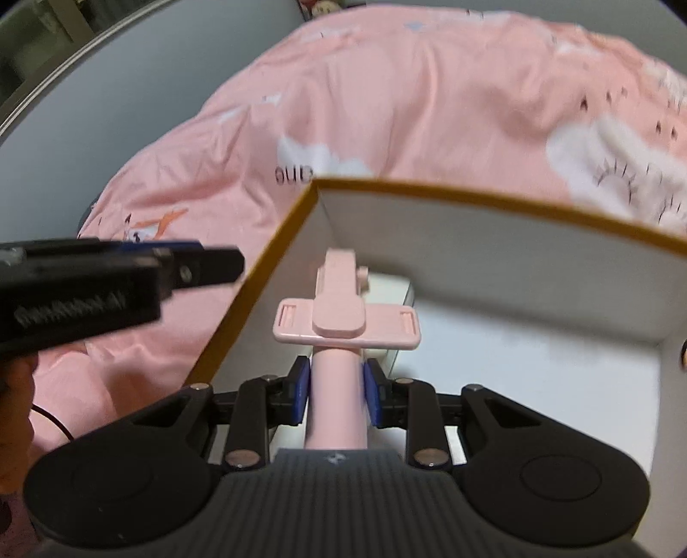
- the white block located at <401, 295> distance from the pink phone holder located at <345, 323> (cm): 10.8
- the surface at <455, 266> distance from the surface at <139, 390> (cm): 25.2
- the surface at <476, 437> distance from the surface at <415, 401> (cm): 2.1
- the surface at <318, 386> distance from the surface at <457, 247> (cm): 13.6
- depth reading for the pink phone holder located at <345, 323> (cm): 13.8
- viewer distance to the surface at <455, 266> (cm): 21.6
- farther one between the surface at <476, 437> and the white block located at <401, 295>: white block located at <401, 295>
